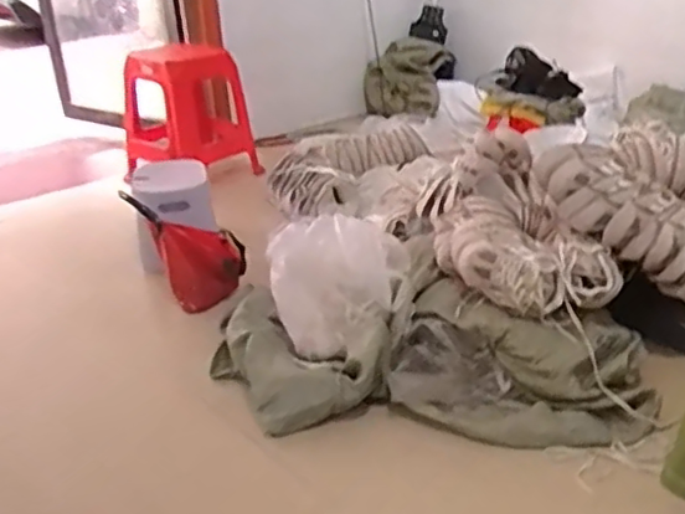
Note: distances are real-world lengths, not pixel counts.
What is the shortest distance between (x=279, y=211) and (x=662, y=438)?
5.516ft

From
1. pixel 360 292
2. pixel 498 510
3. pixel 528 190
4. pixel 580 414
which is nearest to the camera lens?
pixel 498 510

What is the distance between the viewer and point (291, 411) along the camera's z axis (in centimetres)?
153.8

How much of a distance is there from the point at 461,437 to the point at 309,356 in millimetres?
407

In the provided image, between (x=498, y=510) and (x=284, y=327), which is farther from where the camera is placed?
(x=284, y=327)

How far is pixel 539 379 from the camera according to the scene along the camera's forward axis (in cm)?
152.5

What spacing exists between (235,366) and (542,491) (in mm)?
766

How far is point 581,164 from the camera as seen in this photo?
1635 mm

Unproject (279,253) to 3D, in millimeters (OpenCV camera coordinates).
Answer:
(-148, -8, 1773)

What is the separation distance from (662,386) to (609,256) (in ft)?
1.012

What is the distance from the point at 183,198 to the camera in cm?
234.4

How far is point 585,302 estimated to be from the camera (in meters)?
1.557

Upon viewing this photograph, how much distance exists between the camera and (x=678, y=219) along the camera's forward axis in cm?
159.4

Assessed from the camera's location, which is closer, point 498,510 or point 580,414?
point 498,510

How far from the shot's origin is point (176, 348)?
2050mm

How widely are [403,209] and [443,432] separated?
0.872 m

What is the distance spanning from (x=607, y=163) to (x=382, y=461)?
0.853m

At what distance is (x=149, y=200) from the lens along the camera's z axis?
231.4cm

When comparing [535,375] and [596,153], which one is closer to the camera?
[535,375]

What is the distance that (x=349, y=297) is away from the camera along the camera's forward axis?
1.725 m

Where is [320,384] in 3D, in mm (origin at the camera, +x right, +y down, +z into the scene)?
(-45, 271, 1565)

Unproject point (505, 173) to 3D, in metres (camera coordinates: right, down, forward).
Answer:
(0.430, -0.221, 1.886)

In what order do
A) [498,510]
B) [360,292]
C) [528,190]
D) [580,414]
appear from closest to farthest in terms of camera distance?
[498,510] → [580,414] → [360,292] → [528,190]
